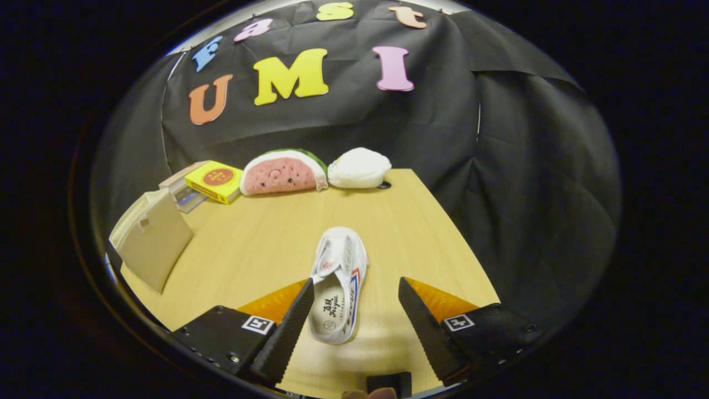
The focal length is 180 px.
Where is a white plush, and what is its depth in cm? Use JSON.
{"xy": [359, 167], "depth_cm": 49.1}
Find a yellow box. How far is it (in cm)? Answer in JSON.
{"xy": [214, 180], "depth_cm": 48.7}
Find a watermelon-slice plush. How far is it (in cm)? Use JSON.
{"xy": [283, 173], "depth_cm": 49.3}
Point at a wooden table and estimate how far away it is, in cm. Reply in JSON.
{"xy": [260, 239], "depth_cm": 34.3}
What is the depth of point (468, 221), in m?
0.802
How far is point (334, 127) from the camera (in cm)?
70.2
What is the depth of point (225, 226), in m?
0.374
